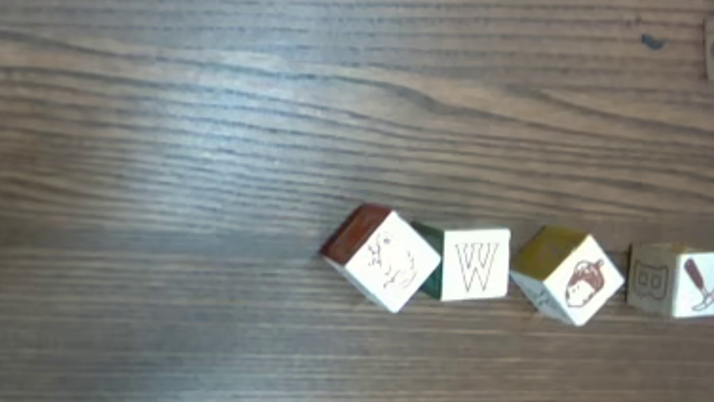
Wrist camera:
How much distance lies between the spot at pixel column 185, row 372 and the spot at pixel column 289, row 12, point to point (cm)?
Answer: ~15.5 centimetres
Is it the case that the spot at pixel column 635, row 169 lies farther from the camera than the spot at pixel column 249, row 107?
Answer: yes
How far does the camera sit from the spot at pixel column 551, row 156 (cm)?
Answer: Around 30.3 centimetres.
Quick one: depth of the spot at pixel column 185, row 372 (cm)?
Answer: Estimated at 24.9 centimetres.
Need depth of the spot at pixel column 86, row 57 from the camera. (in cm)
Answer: Looks like 22.6 centimetres.
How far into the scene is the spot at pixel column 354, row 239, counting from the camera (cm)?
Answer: I'd say 25.0 centimetres.
